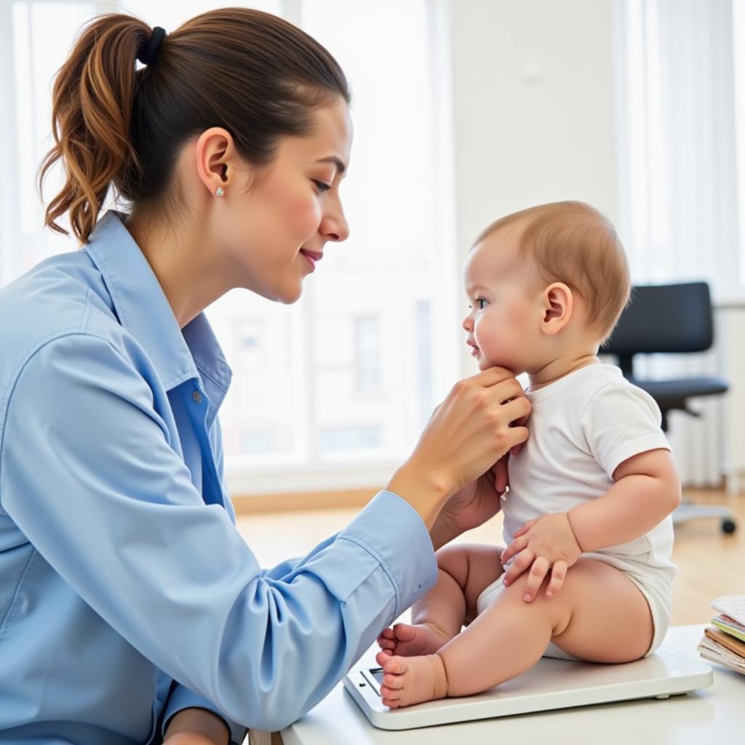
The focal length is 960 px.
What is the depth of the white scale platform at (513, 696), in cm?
91.8
